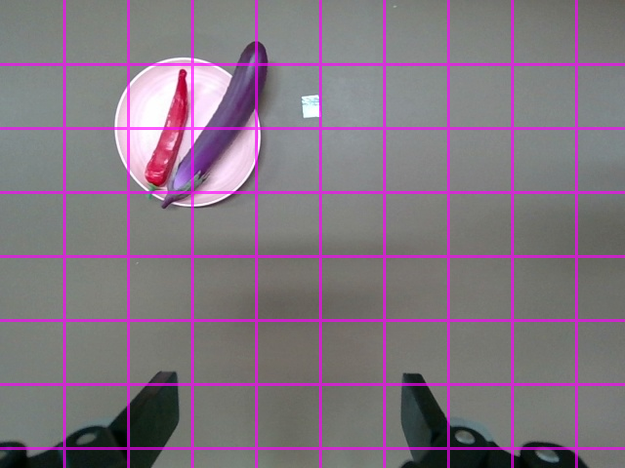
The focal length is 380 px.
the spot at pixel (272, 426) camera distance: 63 cm
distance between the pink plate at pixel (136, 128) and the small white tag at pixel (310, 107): 25 cm
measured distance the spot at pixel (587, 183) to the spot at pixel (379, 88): 34 cm
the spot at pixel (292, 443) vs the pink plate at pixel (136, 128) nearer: the pink plate at pixel (136, 128)
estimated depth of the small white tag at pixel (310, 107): 54 cm
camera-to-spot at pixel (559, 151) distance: 55 cm
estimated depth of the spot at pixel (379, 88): 53 cm
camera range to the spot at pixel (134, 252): 57 cm
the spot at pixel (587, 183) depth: 56 cm
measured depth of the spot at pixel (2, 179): 55 cm
